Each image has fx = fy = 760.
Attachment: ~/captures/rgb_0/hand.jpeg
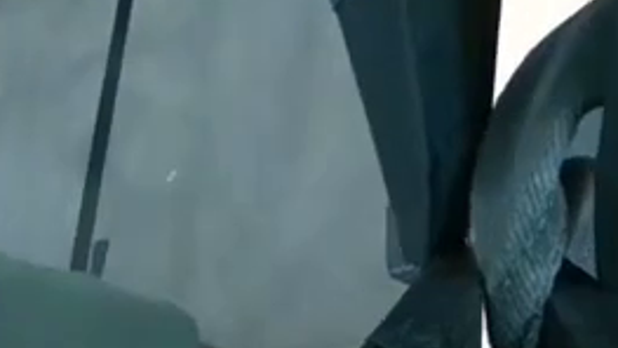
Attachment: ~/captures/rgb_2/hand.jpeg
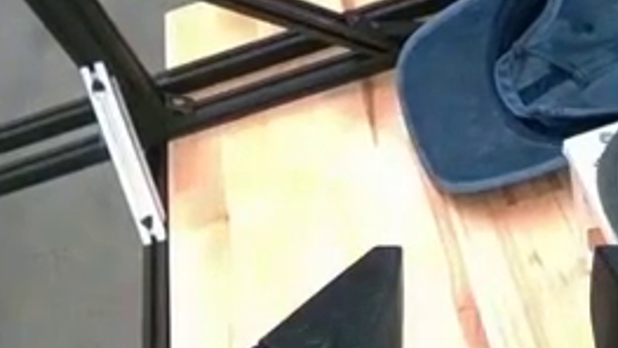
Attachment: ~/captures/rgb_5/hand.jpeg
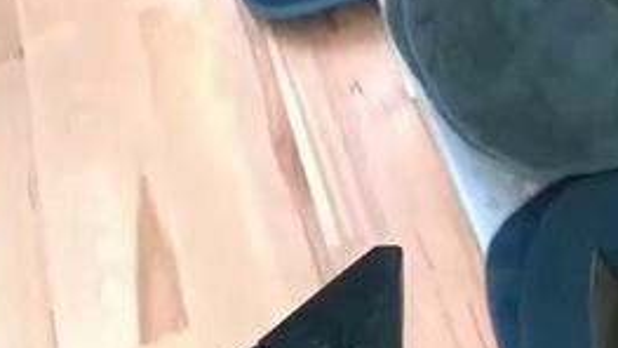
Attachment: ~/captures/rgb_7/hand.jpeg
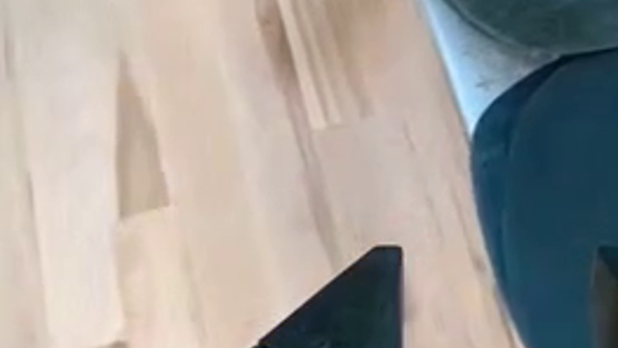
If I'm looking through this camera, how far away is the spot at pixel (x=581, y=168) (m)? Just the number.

0.24

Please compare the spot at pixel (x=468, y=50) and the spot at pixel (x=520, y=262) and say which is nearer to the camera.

spot at pixel (x=520, y=262)

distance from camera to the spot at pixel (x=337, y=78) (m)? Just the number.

0.48

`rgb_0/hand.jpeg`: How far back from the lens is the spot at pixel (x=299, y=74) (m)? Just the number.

1.87

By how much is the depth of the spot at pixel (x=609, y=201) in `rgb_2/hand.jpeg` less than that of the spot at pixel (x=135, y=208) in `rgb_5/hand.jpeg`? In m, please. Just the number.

0.19

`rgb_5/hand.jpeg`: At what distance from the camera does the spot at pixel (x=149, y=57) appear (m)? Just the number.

0.57

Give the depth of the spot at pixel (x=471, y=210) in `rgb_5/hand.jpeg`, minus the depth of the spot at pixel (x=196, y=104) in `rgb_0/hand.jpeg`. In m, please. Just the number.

-1.76

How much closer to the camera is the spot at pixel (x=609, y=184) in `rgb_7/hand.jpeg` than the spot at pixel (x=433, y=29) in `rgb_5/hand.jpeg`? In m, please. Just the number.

0.06

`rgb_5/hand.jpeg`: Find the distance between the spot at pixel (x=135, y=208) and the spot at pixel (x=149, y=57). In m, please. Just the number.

0.12

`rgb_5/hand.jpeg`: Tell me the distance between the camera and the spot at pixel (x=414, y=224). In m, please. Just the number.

0.47

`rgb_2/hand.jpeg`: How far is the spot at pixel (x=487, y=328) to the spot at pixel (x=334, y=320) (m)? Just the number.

0.46

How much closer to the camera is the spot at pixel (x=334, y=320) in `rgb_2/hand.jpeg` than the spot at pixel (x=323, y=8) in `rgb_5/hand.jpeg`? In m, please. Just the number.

0.44

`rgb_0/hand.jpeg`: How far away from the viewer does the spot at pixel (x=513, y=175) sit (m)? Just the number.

0.09

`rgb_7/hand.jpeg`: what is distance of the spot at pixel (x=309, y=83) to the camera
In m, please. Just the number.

0.48

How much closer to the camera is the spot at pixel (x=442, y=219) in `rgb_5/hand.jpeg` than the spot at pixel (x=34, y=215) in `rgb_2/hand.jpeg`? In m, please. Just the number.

1.54

